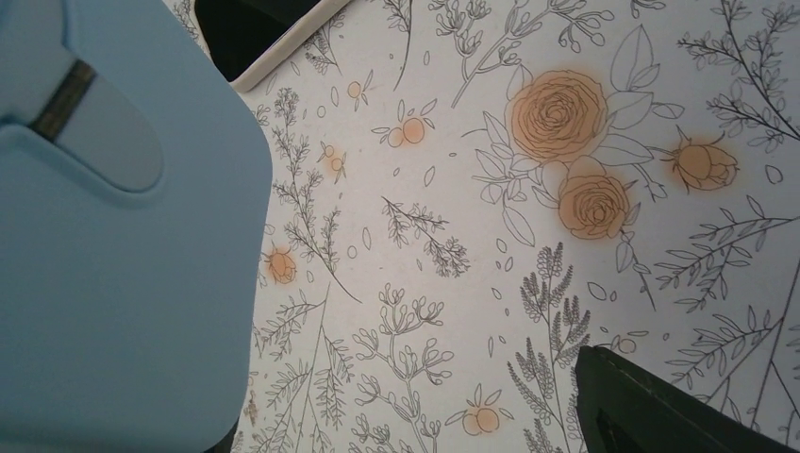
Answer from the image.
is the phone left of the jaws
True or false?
True

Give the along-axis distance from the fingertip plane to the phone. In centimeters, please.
18.2

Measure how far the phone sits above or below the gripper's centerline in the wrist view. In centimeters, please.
up 7.6

